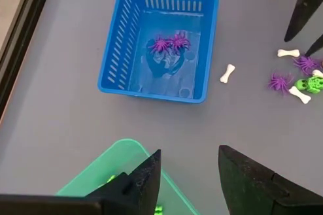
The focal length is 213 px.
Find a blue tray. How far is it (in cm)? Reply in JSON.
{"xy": [117, 62], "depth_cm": 24.6}
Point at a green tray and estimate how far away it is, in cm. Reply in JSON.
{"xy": [117, 163], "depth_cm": 25.4}
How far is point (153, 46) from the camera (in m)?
0.277
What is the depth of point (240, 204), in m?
0.079
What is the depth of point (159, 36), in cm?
28.1
